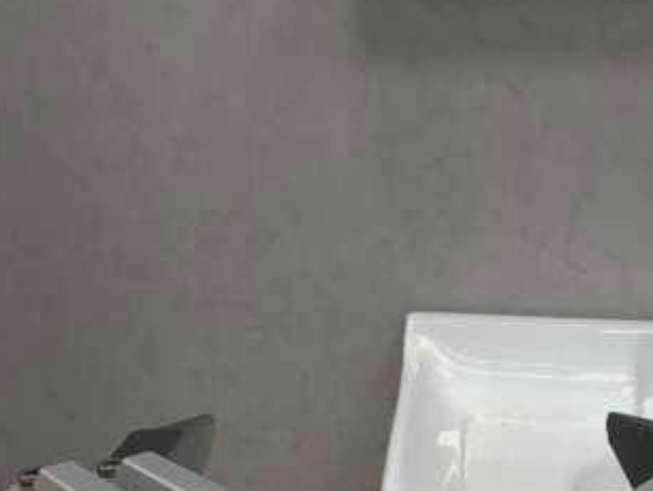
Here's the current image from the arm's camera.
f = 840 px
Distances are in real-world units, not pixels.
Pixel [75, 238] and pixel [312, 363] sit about 268 mm from each other.
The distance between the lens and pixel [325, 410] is 861 mm.
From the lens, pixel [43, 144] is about 832 mm away.
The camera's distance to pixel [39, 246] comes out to 860 mm.
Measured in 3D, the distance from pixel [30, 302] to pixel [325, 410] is 322 mm.
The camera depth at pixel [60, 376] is 895 mm.
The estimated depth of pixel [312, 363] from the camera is 849 mm.
